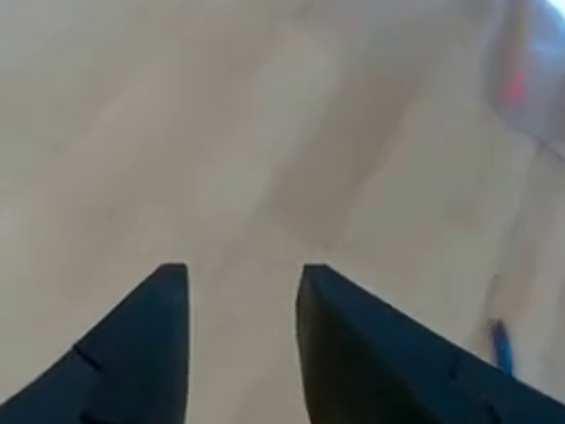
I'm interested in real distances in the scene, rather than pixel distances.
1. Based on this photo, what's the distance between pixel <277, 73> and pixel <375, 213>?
Just about 10.0 cm.
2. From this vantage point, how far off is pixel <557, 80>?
It's 54.3 cm away.
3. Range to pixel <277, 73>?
41.4 cm, roughly.
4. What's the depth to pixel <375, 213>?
Estimated at 41.0 cm.
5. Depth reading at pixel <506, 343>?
The camera is 41.5 cm from pixel <506, 343>.
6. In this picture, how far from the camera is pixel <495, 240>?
45.0 cm, roughly.
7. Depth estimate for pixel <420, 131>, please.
45.5 cm or so.
